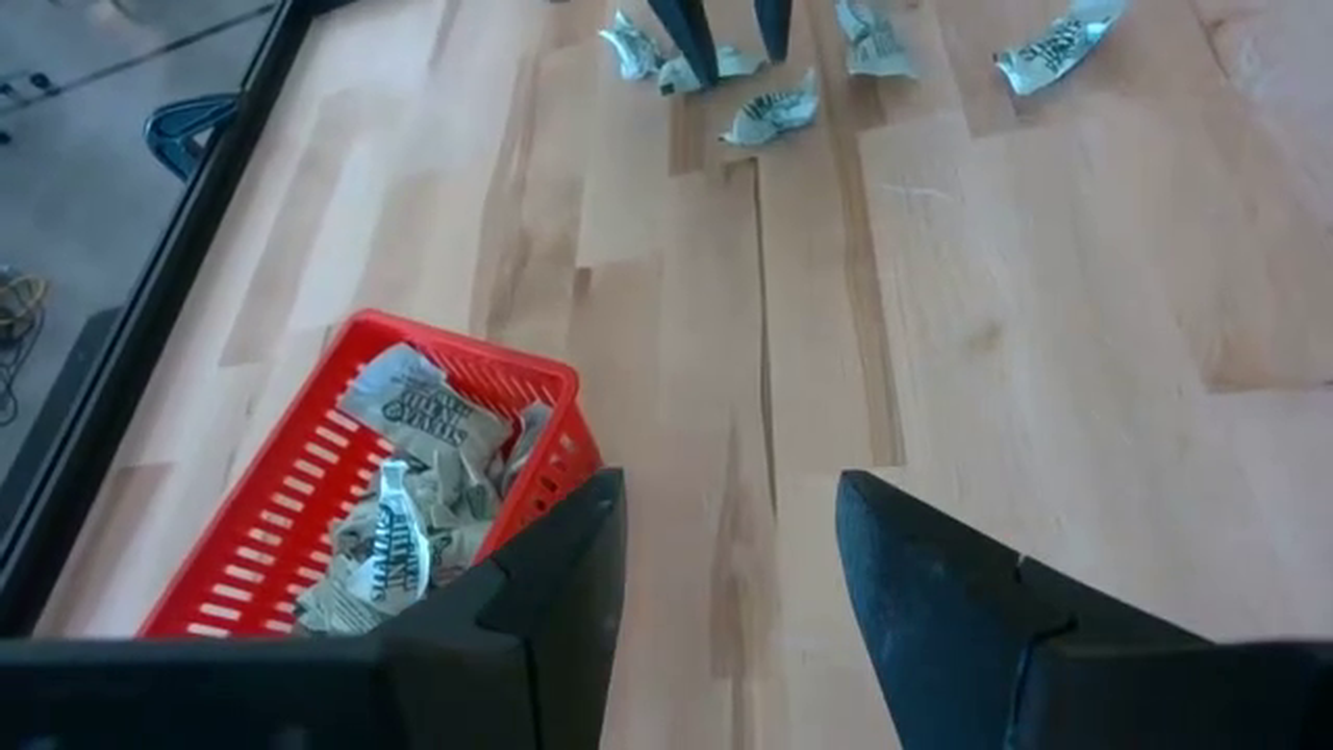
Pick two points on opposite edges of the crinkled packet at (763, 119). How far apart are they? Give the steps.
Actual size ≈ 4.5 cm
Opposite edges: (726, 138), (815, 94)
Size in the image = √((815 - 726)² + (138 - 94)²) = 99 px
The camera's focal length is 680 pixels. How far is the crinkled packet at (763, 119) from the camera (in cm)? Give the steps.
Distance from the camera = focal length × actual size / size in the image = 680 × 4.5 / 99 = 30.9 cm
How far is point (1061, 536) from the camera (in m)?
0.193
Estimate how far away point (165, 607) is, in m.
0.219
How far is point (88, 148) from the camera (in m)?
2.676
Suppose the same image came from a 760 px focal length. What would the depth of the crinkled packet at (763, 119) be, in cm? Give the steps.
Distance from the camera = focal length × actual size / size in the image = 760 × 4.5 / 99 = 34.5 cm
